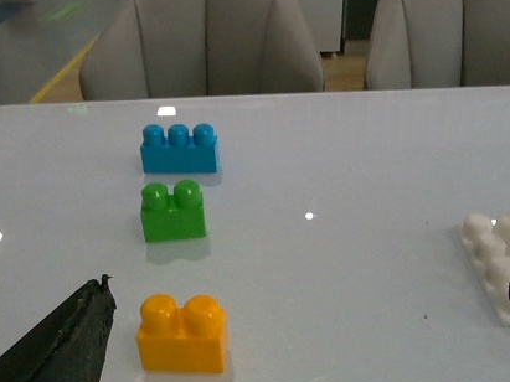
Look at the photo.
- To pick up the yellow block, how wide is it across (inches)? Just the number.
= 2.6
